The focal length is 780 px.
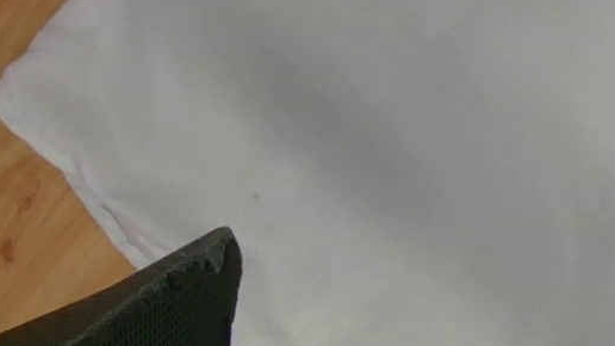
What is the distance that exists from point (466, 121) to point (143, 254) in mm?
130

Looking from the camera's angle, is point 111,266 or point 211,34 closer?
point 211,34

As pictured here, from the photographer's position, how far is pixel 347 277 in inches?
11.65

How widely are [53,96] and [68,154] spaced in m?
0.02

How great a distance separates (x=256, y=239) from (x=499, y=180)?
0.09m

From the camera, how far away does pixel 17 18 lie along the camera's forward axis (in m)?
0.29

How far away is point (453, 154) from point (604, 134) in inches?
2.21

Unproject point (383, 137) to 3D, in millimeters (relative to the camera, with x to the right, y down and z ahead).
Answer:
(28, -13, 281)

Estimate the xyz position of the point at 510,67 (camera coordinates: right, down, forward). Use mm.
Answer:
(72, -38, 267)

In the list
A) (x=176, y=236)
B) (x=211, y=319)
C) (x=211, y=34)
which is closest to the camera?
(x=211, y=319)

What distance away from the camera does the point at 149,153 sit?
296 mm

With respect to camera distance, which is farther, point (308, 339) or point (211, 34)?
point (308, 339)

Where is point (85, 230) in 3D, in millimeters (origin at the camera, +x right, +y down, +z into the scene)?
(-79, 21, 307)

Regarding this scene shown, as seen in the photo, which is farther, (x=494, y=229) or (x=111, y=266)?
(x=111, y=266)

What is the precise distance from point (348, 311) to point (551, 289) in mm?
78

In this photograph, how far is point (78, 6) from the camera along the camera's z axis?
0.934 ft

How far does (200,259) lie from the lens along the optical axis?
13.4cm

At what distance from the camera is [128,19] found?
283mm

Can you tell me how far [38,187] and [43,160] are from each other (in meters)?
0.01

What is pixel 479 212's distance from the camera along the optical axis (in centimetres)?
28.3

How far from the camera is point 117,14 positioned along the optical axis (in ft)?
0.93

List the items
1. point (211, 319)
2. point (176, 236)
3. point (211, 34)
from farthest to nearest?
point (176, 236) > point (211, 34) > point (211, 319)

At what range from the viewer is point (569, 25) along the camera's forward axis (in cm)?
26.0
